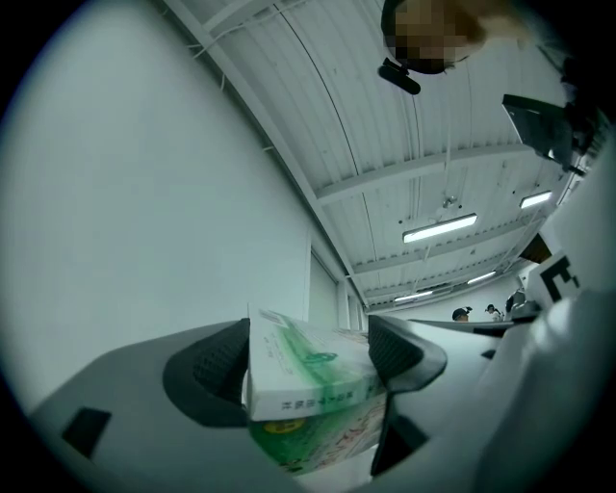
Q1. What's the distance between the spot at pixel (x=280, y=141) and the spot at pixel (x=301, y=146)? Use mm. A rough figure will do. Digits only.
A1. 275

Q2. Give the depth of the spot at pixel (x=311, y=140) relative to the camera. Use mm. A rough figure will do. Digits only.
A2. 1173

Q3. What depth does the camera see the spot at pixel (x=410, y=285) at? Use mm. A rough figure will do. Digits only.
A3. 3427

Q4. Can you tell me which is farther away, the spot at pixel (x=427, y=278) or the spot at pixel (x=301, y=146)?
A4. spot at pixel (x=427, y=278)

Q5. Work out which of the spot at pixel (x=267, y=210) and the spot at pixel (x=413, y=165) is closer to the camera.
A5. spot at pixel (x=267, y=210)

